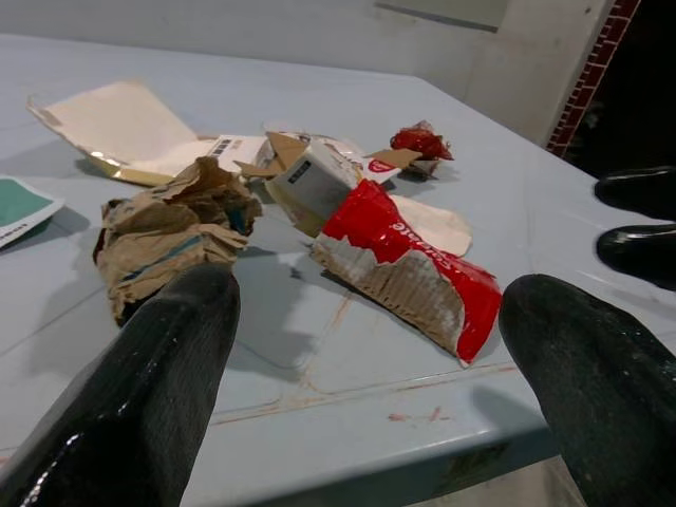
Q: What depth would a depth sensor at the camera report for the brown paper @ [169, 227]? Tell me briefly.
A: I'd say 17.0 cm.
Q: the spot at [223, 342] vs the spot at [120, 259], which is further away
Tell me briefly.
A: The spot at [120, 259], by depth.
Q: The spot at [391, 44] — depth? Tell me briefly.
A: Around 86.7 cm.
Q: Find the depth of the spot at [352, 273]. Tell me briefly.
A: Depth: 24.6 cm.
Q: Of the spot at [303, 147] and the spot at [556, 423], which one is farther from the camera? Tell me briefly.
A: The spot at [303, 147] is further away.
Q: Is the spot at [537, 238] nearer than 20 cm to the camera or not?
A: No
